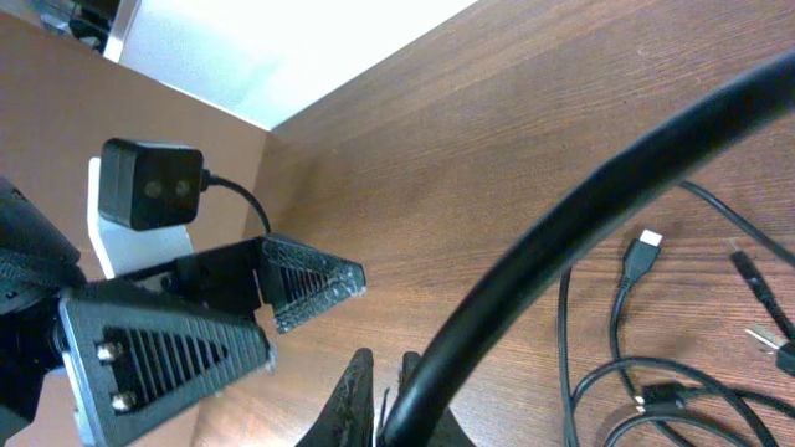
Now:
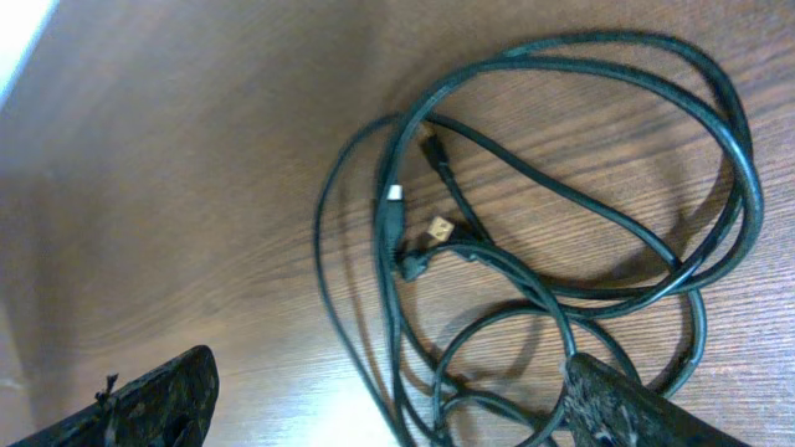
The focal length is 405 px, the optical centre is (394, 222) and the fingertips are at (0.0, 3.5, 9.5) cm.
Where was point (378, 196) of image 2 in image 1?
[637, 237]
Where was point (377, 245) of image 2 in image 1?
[622, 276]
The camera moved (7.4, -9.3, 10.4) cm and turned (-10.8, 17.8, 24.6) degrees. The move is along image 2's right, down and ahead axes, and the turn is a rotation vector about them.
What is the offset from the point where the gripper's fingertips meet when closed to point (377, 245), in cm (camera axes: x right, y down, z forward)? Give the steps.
Same point in image 1: (622, 276)
Lens distortion: small
Corrected for the turn = (622, 276) rotated by (10.8, -17.8, -24.6) degrees = (468, 135)
Shift in y = 135 - 245 = -110 px
Pixels from centre = 135 - 222 = -87 px
Depth = (focal length * move down - pixels from centre * move ahead) / shift = (405 * (-9.3) - (-87) * 10.4) / (-110) = (-3766.5 - (-904.8)) / (-110) = -2861.7 / (-110) = 26.0 cm
Right of the camera = (x - centre x) * depth / focal length = (377 - 394) * 26.0 / 405 = -1.1 cm
Down from the camera = (y - centre y) * depth / focal length = (245 - 222) * 26.0 / 405 = 1.5 cm
Offset = (right, down, depth) - fingertips = (-1.1, 1.5, 26.0) - (0.0, 3.5, 9.5) = (-1.1, -2.0, 16.5) cm
Would closing now pinch that exact spot? no
